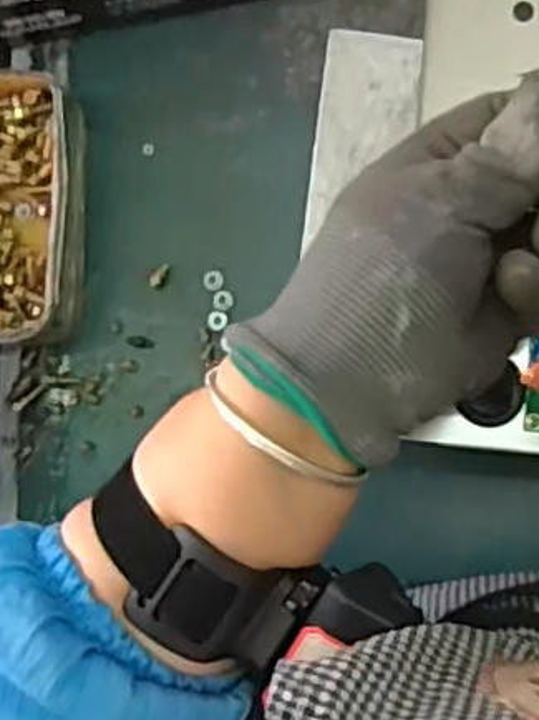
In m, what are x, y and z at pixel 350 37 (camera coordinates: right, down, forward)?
(0.035, -0.136, 0.392)

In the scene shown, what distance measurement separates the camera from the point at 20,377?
0.527m

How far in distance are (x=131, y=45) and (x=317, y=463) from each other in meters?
0.326

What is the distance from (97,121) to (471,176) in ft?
0.975

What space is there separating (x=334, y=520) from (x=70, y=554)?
87 millimetres

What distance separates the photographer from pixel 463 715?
0.795 ft

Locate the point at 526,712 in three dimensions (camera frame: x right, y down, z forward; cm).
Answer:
(6.8, 9.3, 24.3)

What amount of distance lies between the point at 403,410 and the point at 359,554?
18.9cm

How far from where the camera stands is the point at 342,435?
292 mm

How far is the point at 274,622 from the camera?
0.314m

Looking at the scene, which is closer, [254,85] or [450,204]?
[450,204]

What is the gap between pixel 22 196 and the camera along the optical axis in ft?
1.727

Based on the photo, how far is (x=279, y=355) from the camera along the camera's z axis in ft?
0.960

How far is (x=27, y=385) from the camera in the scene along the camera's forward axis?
52.5 centimetres

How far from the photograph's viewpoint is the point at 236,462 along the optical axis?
301mm

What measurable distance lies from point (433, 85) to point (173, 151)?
0.618ft

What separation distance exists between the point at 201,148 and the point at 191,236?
0.051m

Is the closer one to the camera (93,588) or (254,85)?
(93,588)

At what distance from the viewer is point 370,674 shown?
0.252m

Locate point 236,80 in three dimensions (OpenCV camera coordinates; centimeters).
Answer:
(-1.7, -15.7, 53.0)
